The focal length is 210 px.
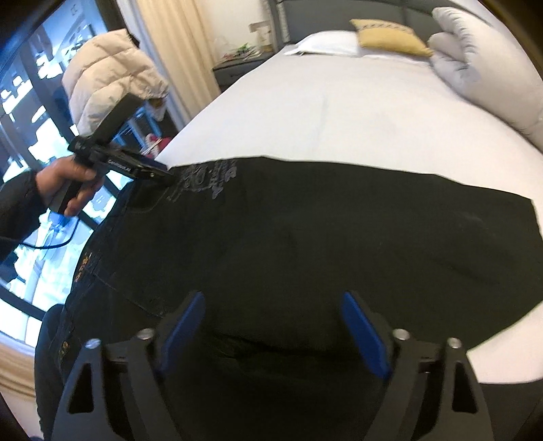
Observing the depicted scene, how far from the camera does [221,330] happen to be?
0.150 m

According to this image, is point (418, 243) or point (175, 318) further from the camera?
point (418, 243)

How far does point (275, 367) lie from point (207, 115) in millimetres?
528

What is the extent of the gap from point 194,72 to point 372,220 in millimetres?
1644

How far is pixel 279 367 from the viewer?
0.132m

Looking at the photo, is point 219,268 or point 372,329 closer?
point 372,329

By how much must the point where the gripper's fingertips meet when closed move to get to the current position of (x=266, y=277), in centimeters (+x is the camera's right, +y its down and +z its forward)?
(-0.4, 0.1, 4.3)

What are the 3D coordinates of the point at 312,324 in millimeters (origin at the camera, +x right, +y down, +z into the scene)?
(31, 68, 142)

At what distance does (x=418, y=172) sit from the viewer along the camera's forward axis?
0.217m

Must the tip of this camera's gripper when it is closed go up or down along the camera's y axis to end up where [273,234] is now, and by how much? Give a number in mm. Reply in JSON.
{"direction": "up", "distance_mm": 35}

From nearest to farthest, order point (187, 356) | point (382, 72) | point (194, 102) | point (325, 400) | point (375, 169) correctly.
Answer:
point (325, 400)
point (187, 356)
point (375, 169)
point (382, 72)
point (194, 102)

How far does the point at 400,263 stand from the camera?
159mm

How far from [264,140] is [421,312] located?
0.312 meters

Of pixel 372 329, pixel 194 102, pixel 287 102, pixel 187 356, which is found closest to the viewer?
pixel 372 329

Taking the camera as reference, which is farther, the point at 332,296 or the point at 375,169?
the point at 375,169

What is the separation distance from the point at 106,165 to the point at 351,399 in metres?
0.383

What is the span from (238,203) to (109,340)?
0.732ft

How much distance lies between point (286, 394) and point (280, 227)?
5.86 inches

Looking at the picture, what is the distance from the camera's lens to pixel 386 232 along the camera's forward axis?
0.586ft

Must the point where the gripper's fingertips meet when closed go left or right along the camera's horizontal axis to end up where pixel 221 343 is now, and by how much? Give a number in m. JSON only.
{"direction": "left", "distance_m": 0.040}

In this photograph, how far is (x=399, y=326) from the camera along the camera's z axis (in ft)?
0.427

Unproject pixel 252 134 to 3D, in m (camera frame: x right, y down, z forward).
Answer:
(-0.030, -0.169, 0.330)

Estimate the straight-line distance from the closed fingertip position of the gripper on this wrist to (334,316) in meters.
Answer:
0.056

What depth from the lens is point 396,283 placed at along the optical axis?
150 mm

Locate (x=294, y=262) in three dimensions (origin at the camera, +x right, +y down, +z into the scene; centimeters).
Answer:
(2.0, 2.5, 17.7)

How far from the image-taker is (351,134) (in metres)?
0.282

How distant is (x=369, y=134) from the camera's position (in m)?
0.278
